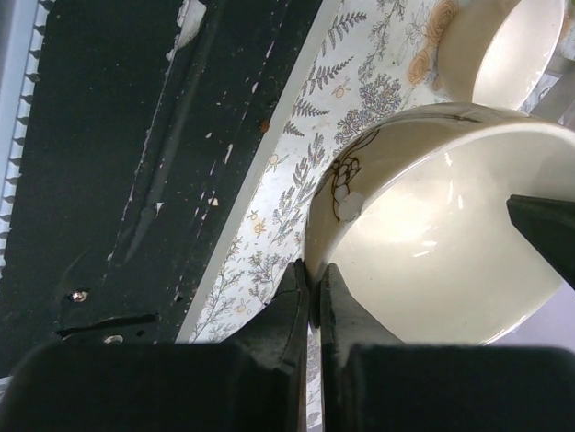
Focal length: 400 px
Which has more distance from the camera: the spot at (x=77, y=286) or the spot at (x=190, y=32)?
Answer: spot at (x=77, y=286)
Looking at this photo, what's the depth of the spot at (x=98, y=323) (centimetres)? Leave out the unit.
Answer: 29.4
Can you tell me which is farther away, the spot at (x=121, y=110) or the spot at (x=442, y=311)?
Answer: spot at (x=121, y=110)
